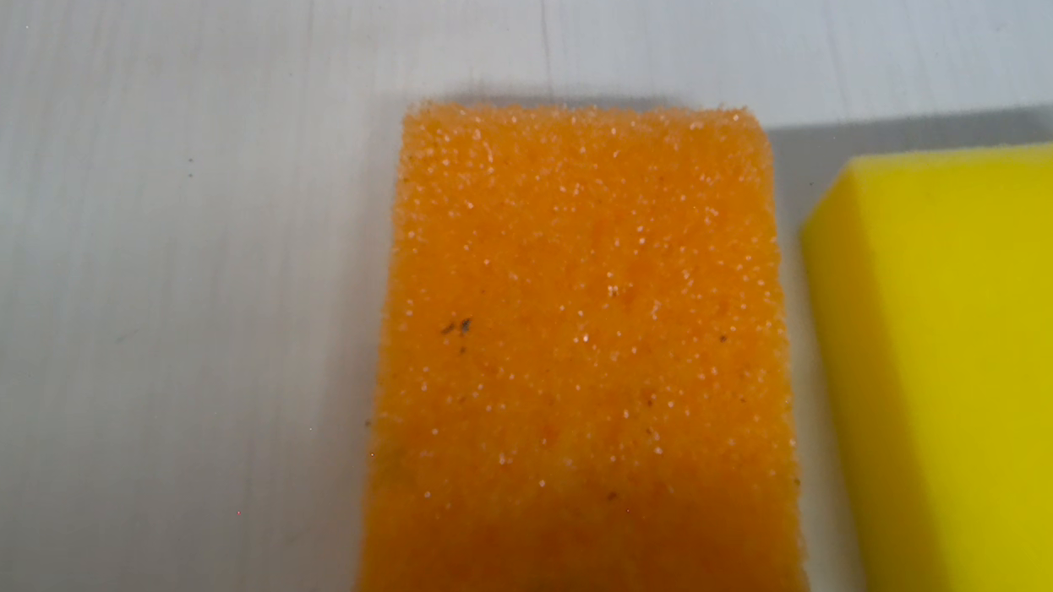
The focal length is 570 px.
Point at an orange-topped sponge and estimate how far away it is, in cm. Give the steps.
Location: (587, 388)
Endpoints: (368, 467), (797, 467)
Size in pixels = 797 − 368 = 429 px
Actual size ≈ 6.3 cm
Distance = focal length × actual size / size in pixels = 570 × 6.3 / 429 = 8.4 cm
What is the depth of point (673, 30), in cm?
13.5
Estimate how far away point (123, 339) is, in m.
0.113
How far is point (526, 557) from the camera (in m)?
0.080
